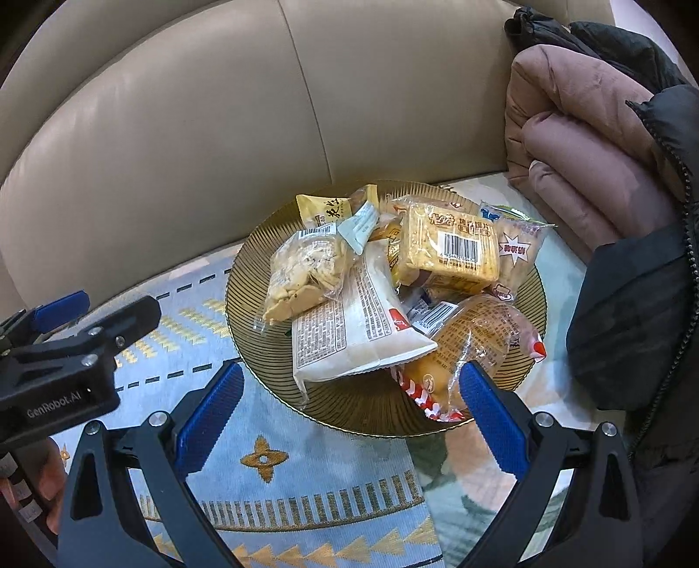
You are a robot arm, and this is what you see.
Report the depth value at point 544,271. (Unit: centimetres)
About 27.5cm.

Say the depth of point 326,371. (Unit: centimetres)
I'd estimate 16.7cm.

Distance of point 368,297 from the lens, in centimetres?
The depth is 18.8cm.

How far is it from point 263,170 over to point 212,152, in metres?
0.070m

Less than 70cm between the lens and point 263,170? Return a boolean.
true

